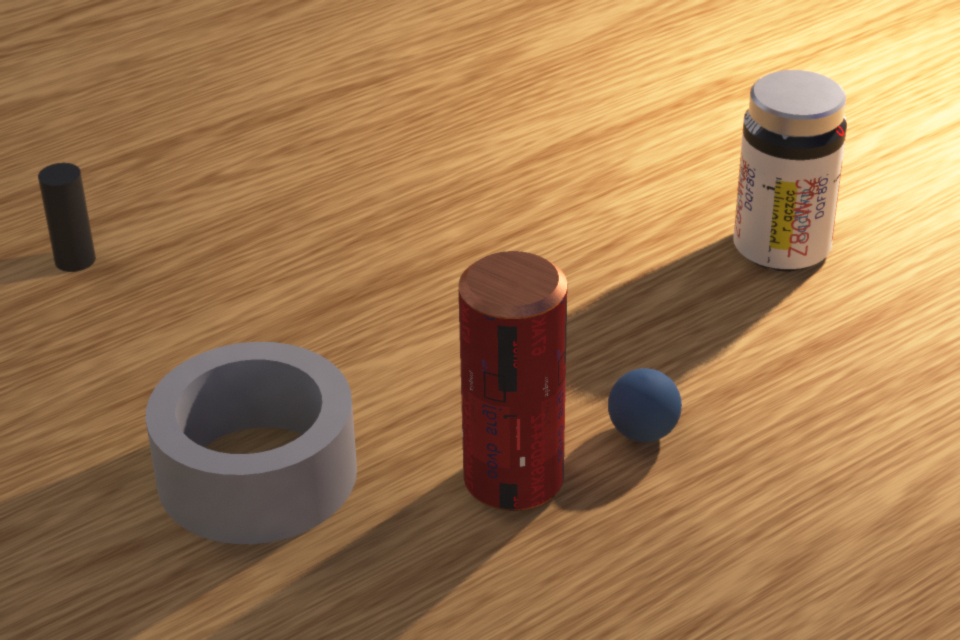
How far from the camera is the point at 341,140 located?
1.23 meters

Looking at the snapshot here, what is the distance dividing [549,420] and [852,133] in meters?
0.43

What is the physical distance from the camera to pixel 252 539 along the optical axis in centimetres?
92.2

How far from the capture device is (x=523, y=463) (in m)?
0.92

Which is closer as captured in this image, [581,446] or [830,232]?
[581,446]

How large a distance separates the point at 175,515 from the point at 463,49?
1.698 feet

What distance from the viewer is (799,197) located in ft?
3.49

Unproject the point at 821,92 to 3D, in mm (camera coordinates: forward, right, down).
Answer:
(1054, 199, -133)

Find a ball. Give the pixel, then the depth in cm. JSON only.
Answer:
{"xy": [644, 405], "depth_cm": 95.5}

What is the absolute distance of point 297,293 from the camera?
1.09 metres

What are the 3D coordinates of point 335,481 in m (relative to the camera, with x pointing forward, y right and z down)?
(0.931, -0.075, 0.083)

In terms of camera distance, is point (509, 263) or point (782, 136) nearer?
point (509, 263)

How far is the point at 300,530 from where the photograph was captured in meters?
0.93

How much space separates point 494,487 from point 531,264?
12.2cm

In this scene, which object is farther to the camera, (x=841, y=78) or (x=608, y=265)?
(x=841, y=78)

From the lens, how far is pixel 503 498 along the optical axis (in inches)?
36.62

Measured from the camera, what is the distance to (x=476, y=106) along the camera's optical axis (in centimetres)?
126.5
